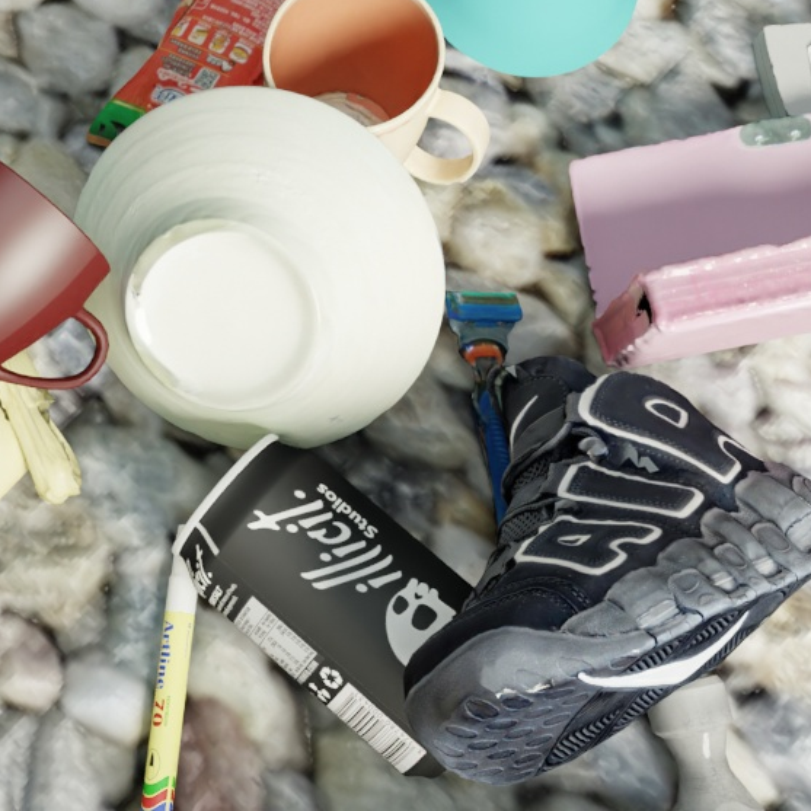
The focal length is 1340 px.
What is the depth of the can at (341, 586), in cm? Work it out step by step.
Edges: (180, 544), (441, 770)
Real size across the line of sight ≈ 15.0 cm
Size in the image = √((441 − 180)² + (770 − 544)²) = 345 px
Distance from the camera = focal length × real size / size in the image = 1340 × 15.0 / 345 = 58.3 cm
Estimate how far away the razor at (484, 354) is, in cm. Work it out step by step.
Edges: (496, 291), (496, 523)
Real size across the line of sight ≈ 11.1 cm
Size in the image = 523 − 291 = 232 px
Distance from the camera = focal length × real size / size in the image = 1340 × 11.1 / 232 = 64.1 cm
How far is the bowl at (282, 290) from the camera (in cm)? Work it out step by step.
Edges: (90, 297), (445, 295)
Real size across the line of sight ≈ 15.7 cm
Size in the image = √((445 − 90)² + (297 − 295)²) = 355 px
Distance from the camera = focal length × real size / size in the image = 1340 × 15.7 / 355 = 59.3 cm
